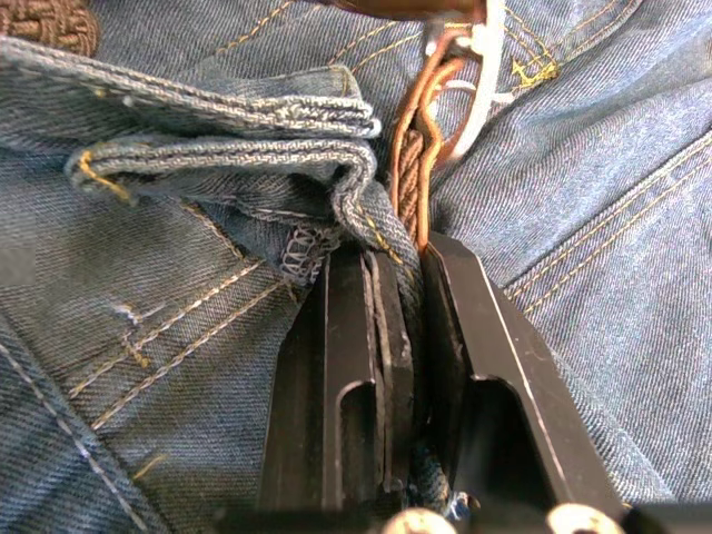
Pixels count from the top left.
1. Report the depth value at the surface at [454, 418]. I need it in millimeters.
About 63 mm.
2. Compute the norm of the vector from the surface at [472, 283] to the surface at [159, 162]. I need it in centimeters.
5.9 cm or so.
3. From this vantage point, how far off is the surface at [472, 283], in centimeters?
Around 7.2 cm.
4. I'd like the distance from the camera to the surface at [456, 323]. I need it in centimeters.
The surface at [456, 323] sits about 6.5 cm away.
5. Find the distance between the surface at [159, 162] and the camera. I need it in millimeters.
Depth: 80 mm.
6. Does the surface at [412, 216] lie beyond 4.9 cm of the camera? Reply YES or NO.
YES.
